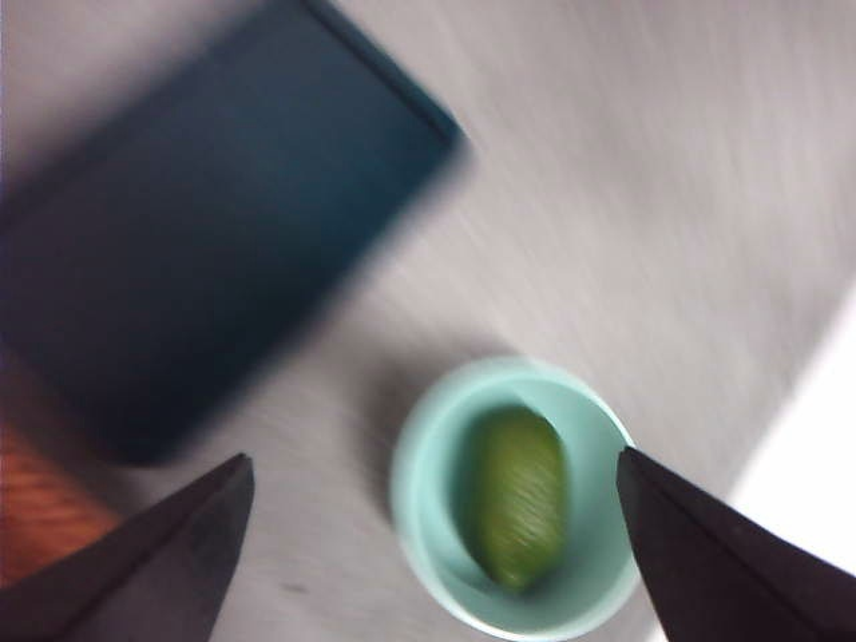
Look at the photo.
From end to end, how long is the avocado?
8.6 centimeters
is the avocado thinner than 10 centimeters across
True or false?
true
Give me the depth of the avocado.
29.1 centimeters
